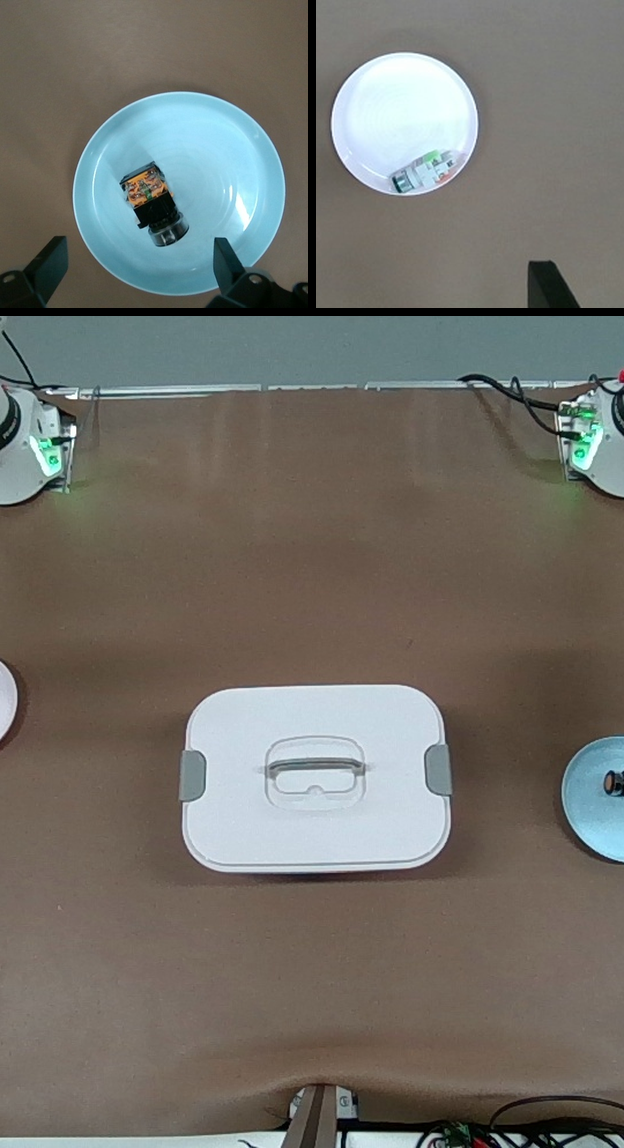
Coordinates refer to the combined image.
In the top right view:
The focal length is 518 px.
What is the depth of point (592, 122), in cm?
66.5
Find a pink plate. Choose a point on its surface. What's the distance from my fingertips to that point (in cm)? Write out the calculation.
Where the fingertips would meet: pixel (375, 272), depth ≈ 16.4 cm
Pink plate: pixel (392, 112), depth ≈ 66.0 cm
Forward = object depth − fingertip depth = 66.0 − 16.4 = 49.6 cm
Right of the fingertips ≈ -1.1 cm
Down from the fingertips ≈ -2.4 cm
Distance = √(forward² + right² + down²) = √(49.6² + (-1.1)² + (-2.4)²) = 49.7 cm
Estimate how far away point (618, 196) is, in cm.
68.1
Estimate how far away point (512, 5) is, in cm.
64.1
